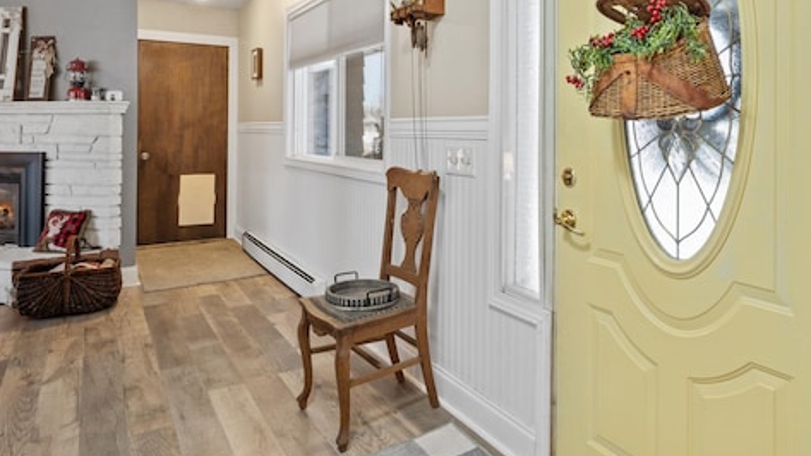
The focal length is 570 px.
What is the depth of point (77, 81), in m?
4.195
